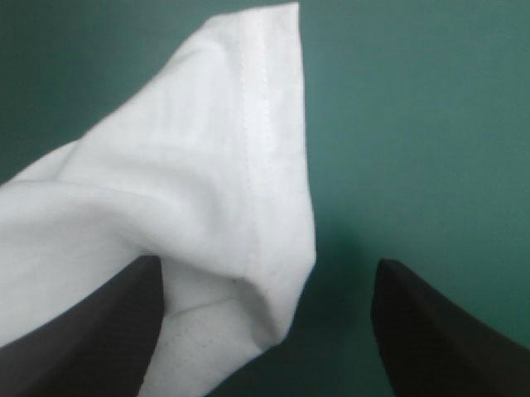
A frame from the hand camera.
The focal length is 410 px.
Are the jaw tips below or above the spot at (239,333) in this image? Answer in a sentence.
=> In the image, the jaw tips are above the spot at (239,333).
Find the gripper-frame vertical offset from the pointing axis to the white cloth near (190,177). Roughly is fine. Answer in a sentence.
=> It's 3 centimeters up.
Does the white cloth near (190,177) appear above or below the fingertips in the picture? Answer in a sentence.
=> In the picture, the white cloth near (190,177) is above the fingertips.
